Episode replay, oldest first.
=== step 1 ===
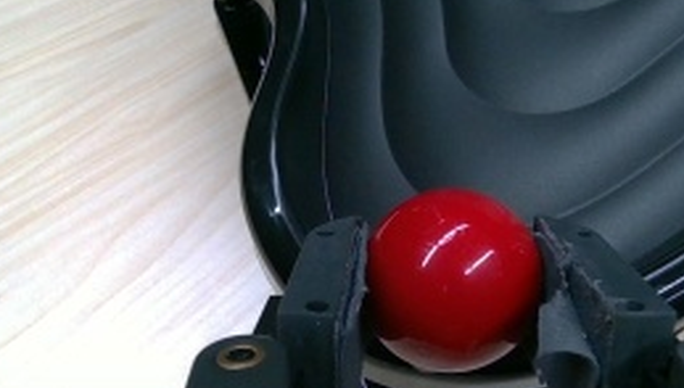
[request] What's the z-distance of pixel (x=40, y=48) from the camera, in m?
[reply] 0.337 m
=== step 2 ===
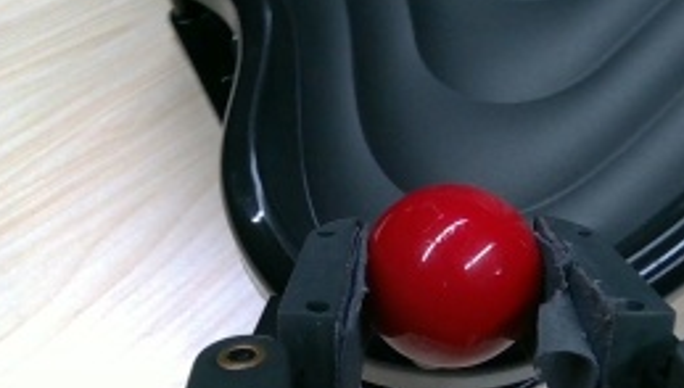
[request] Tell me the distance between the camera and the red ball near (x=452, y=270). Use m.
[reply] 0.089 m
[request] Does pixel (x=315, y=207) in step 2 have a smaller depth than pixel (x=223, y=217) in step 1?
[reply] yes
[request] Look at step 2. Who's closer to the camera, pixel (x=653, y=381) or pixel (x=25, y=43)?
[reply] pixel (x=653, y=381)
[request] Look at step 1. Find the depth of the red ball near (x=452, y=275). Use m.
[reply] 0.088 m
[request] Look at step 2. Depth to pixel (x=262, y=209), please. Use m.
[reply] 0.119 m
